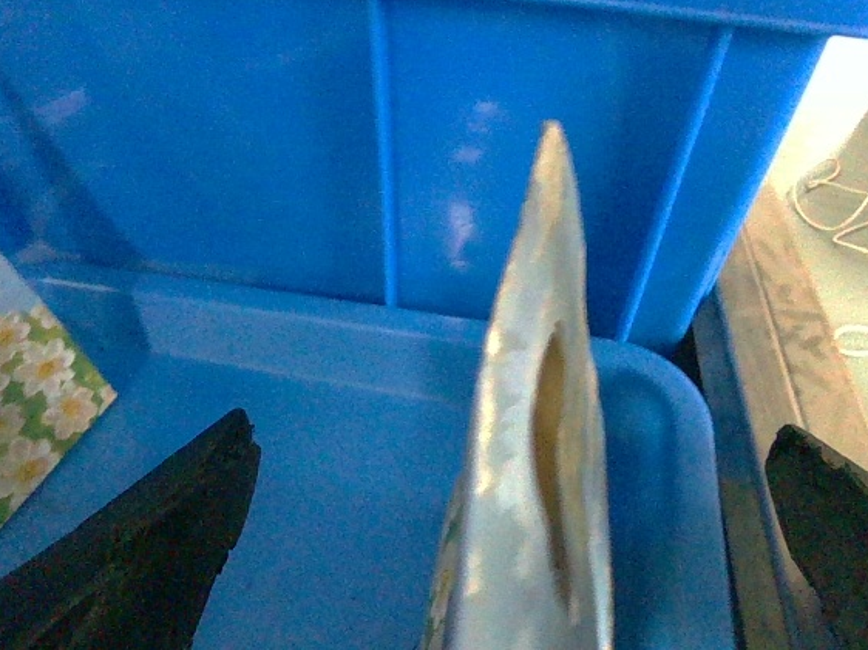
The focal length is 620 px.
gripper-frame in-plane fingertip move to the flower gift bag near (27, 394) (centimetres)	left by 17, down by 8
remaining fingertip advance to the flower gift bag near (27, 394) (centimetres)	10
